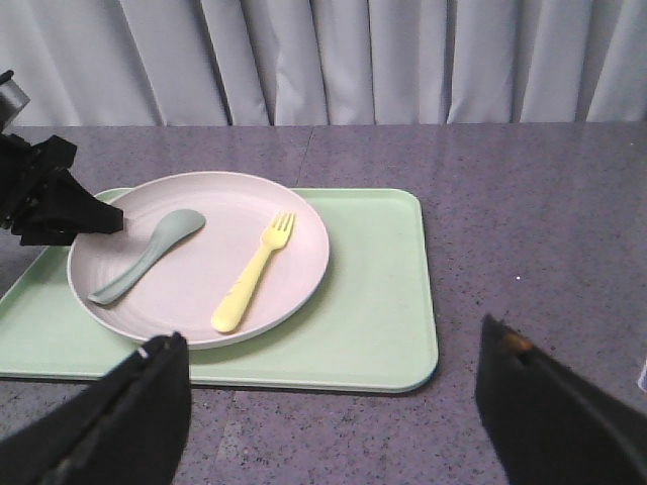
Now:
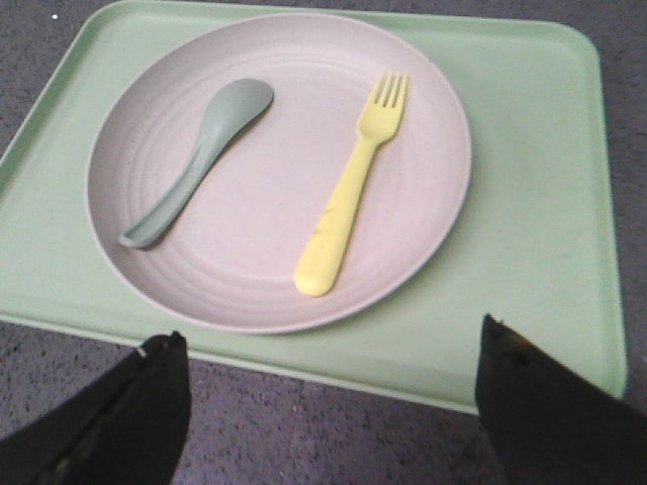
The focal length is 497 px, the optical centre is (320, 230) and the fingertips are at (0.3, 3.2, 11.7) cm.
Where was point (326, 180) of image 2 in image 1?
[238, 268]
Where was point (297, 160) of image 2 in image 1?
[219, 257]
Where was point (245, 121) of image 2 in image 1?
[184, 234]
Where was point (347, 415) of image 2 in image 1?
[265, 407]
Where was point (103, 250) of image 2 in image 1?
[82, 302]
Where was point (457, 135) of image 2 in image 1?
[322, 244]
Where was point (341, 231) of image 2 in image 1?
[245, 293]
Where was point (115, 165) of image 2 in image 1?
[88, 255]
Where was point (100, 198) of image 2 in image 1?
[77, 273]
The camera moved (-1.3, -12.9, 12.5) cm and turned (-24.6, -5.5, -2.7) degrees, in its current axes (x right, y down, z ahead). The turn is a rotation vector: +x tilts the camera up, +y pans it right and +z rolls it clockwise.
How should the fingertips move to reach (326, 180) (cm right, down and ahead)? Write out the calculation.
Match in image 1: (238, 268)
Lens distortion: small
With the camera's turn undone = (238, 268) rotated by (24.6, 5.5, 2.7) degrees = (287, 45)
Disparity in y = 45 - 180 = -135 px
Pixels from centre = 45 - 230 = -185 px
Depth = (focal length × move down - pixels from centre × move ahead) / disparity = (497 × (-12.9) - (-185) × 12.5) / (-135) = (-6411.3 - (-2312.5)) / (-135) = -4098.8 / (-135) = 30.4 cm
Right of the camera = (x - centre x) × depth / focal length = (326 - 320) × 30.4 / 497 = 0.4 cm
Down from the camera = (y - centre y) × depth / focal length = (180 - 230) × 30.4 / 497 = -3.1 cm
Offset = (right, down, depth) - fingertips = (0.4, -3.1, 30.4) - (0.3, 3.2, 11.7) = (0.1, -6.3, 18.7) cm
Is that point where the fingertips would close? no
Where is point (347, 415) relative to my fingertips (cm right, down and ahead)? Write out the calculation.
Match in image 1: (265, 407)
Lens distortion: small
With the camera's turn undone = (265, 407) rotated by (24.6, 5.5, 2.7) degrees = (312, 185)
Disparity in y = 185 - 415 = -230 px
Pixels from centre = 185 - 230 = -45 px
Depth = (focal length × move down - pixels from centre × move ahead) / disparity = (497 × (-12.9) - (-45) × 12.5) / (-230) = (-6411.3 - (-562.5)) / (-230) = -5848.8 / (-230) = 25.4 cm
Right of the camera = (x - centre x) × depth / focal length = (347 - 320) × 25.4 / 497 = 1.4 cm
Down from the camera = (y - centre y) × depth / focal length = (415 - 230) × 25.4 / 497 = 9.5 cm
Offset = (right, down, depth) - fingertips = (1.4, 9.5, 25.4) - (0.3, 3.2, 11.7) = (1.1, 6.3, 13.7) cm
Is that point where the fingertips would close? no
